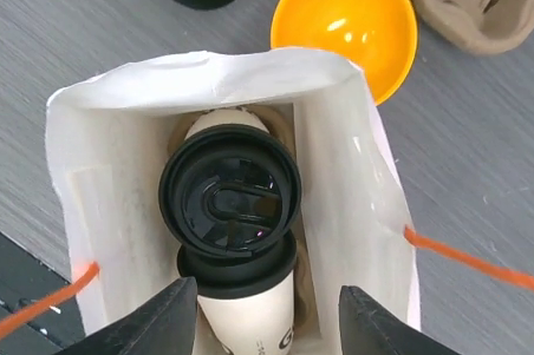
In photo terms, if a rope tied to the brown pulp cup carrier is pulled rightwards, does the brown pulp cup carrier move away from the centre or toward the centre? away from the centre
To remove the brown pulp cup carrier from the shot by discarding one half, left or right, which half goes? right
